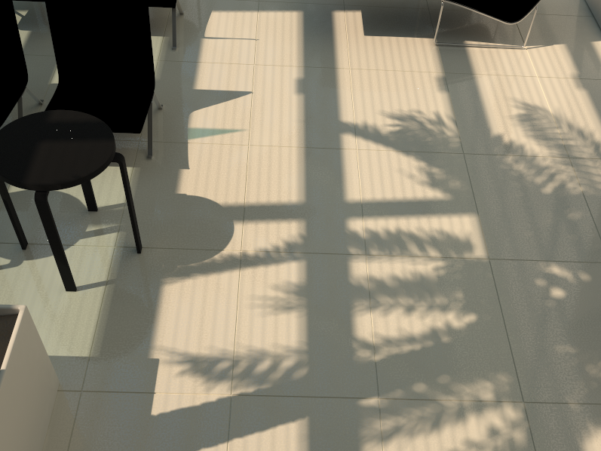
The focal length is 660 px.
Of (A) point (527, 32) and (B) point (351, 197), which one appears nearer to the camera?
(B) point (351, 197)

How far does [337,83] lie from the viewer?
5914 mm

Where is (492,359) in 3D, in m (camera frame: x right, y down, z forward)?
(1.13, 0.78, 3.80)

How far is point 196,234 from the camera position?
14.6ft

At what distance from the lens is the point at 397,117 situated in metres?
5.59

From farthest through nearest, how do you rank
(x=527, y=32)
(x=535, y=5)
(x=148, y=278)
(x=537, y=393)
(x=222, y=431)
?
1. (x=527, y=32)
2. (x=535, y=5)
3. (x=148, y=278)
4. (x=537, y=393)
5. (x=222, y=431)

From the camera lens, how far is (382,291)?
4163 millimetres

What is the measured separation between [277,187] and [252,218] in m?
0.37

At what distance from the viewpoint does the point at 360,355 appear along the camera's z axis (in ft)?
12.4

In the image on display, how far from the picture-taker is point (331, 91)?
582cm

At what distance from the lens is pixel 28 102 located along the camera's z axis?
5487 mm

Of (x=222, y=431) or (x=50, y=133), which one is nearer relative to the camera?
(x=222, y=431)

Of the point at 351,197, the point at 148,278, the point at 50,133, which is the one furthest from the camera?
the point at 351,197

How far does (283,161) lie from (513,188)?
5.58 feet

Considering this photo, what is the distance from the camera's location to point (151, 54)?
515 centimetres

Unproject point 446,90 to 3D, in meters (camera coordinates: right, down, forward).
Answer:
(1.23, -1.11, 5.92)

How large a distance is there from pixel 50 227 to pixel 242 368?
131 cm

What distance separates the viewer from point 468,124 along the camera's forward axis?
5564 millimetres

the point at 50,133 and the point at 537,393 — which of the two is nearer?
the point at 537,393

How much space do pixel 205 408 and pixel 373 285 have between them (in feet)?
4.50

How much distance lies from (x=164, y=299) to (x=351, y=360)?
1.21 metres

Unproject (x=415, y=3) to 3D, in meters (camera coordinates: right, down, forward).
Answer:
(1.12, -2.11, 7.04)

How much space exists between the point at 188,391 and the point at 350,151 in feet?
8.01
